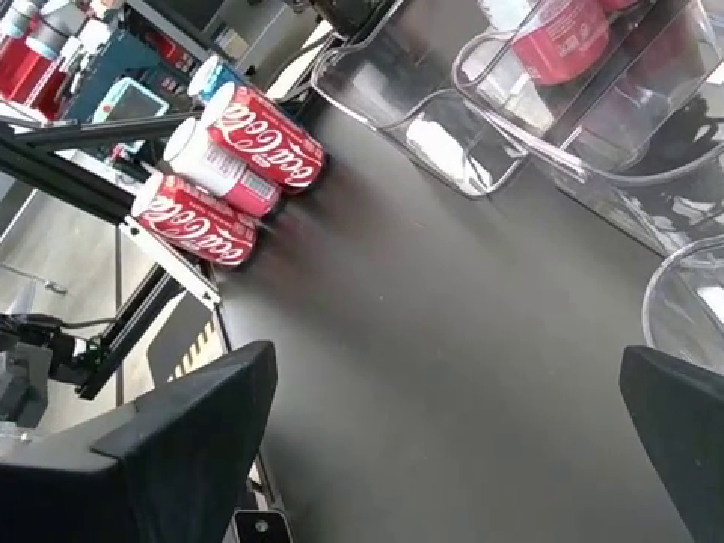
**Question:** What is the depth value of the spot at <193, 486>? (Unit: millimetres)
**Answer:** 76 mm

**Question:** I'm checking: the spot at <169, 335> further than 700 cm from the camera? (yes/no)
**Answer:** no

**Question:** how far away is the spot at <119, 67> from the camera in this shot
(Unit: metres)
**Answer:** 2.222 m

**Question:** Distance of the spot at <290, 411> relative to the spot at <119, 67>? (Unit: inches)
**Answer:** 90.3 in

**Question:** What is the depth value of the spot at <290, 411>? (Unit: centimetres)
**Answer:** 41.6 cm

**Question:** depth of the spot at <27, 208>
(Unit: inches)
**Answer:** 204.6 in

